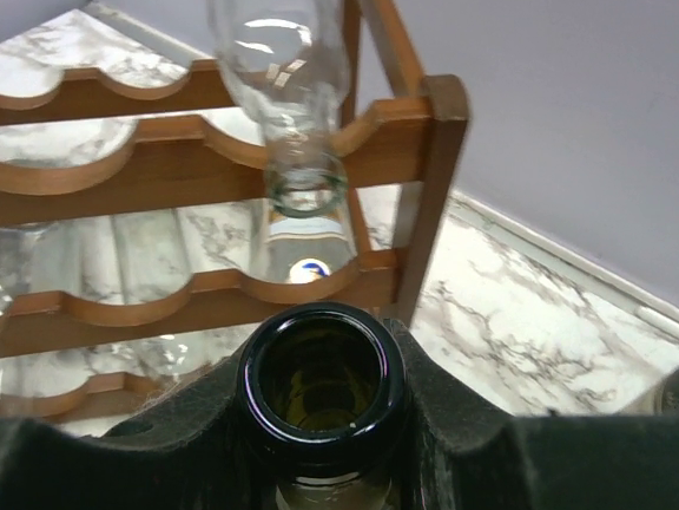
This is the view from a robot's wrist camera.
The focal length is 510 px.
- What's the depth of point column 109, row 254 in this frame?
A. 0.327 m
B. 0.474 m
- B
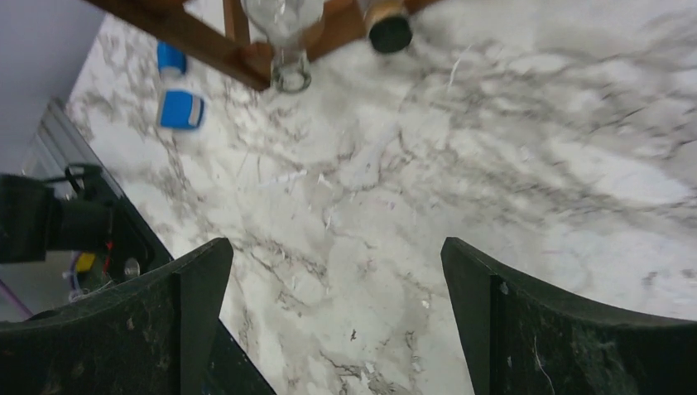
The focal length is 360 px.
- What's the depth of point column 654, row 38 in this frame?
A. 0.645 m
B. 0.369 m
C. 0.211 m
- C
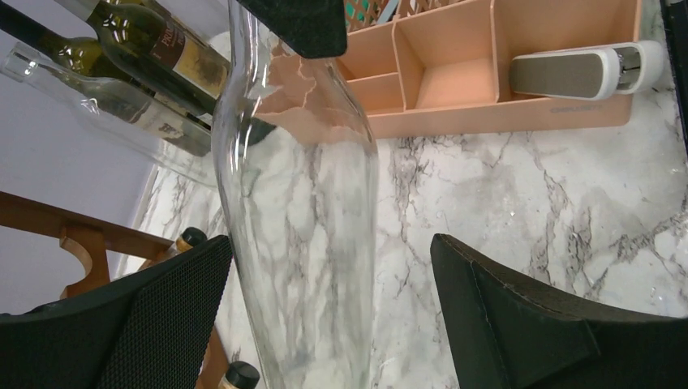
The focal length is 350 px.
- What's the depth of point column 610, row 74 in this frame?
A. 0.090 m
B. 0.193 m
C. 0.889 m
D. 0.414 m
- B
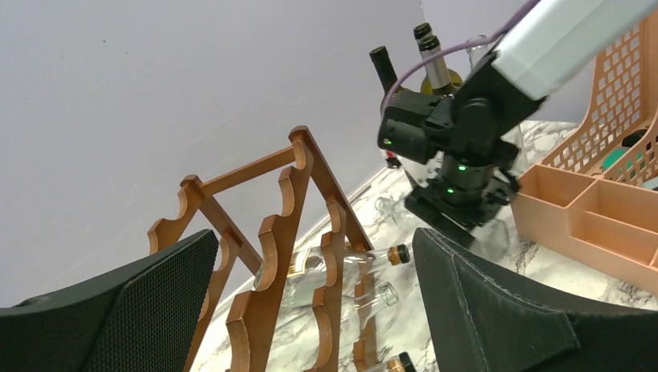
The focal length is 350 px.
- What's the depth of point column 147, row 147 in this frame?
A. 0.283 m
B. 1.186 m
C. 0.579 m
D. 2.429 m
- C
